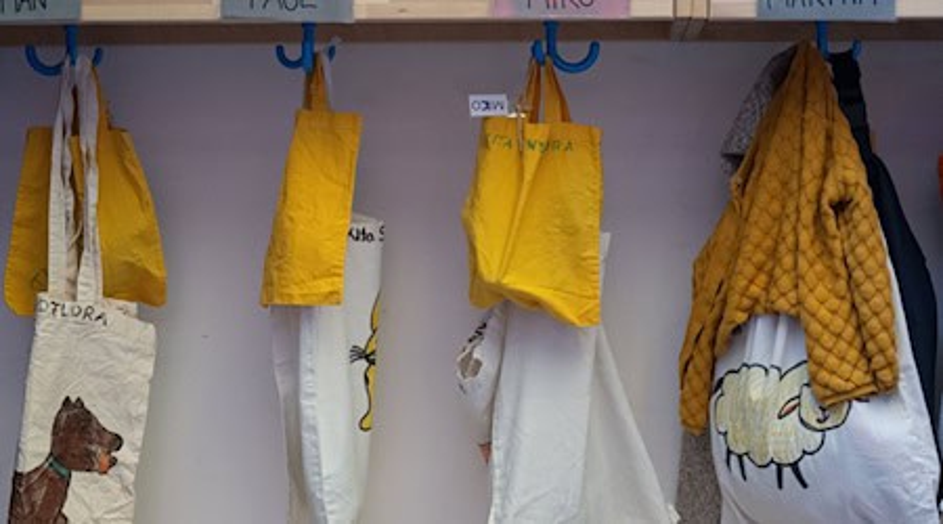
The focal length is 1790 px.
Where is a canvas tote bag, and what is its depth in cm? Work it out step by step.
Position in the image: (537, 208)
Endpoints: (533, 61), (537, 307)
Apparent span = sqrt((537 - 533)^2 + (307 - 61)^2) = 246 px
Real span ≈ 31.2 cm
Distance = focal length * real span / apparent span = 1790 * 31.2 / 246 = 227.0 cm
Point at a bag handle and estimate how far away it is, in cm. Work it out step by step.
Position in the image: (91, 183)
Endpoints: (86, 57), (91, 300)
Apparent span = sqrt((91 - 86)^2 + (300 - 57)^2) = 243 px
Real span ≈ 31.8 cm
Distance = focal length * real span / apparent span = 1790 * 31.8 / 243 = 234.2 cm
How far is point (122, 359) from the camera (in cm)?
234.2
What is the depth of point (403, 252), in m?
2.502
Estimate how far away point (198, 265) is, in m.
2.524
